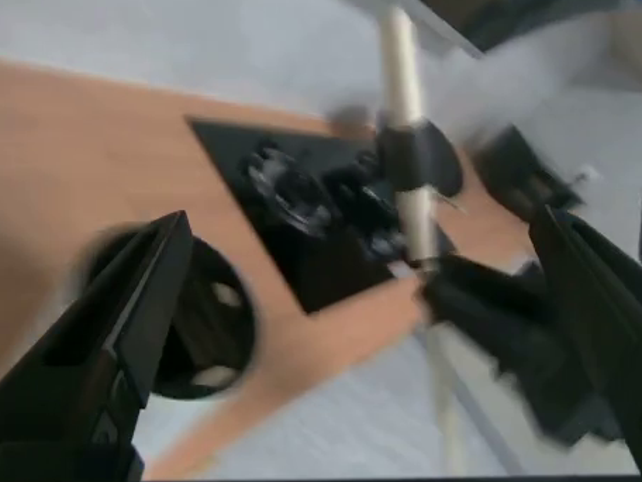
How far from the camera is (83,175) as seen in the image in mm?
585

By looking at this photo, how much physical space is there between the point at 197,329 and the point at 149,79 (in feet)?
1.82

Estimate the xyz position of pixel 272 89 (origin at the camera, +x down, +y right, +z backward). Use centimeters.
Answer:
(-29.5, -9.4, -88.7)

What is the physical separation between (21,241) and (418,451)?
1758 mm

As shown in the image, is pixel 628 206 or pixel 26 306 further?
pixel 628 206

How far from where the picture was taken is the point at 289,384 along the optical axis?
54.8 centimetres

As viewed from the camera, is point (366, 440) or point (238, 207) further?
point (366, 440)

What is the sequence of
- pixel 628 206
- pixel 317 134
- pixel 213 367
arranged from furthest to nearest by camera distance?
pixel 628 206 > pixel 317 134 > pixel 213 367

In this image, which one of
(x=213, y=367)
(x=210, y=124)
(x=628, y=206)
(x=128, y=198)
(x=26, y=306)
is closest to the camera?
(x=213, y=367)

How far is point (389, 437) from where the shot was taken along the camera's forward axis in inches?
71.07

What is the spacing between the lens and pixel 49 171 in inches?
21.97

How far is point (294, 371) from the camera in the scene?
0.56 m

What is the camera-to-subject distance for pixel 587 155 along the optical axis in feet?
5.03

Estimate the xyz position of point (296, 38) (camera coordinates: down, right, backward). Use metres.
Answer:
(-0.360, -0.043, -0.809)

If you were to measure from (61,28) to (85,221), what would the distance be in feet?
0.92

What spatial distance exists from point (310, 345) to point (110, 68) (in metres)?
0.51

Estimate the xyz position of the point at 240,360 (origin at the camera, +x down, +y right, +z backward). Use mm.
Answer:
(82, -56, -314)

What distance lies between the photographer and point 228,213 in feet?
2.13

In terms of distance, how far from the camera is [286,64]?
849 millimetres

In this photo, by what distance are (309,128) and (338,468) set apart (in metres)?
1.24

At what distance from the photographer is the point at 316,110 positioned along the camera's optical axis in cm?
102.9

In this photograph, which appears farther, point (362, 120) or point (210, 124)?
point (362, 120)

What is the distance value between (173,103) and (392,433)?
5.138 ft
